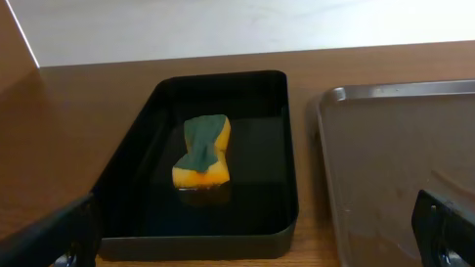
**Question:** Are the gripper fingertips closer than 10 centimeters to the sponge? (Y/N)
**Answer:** N.

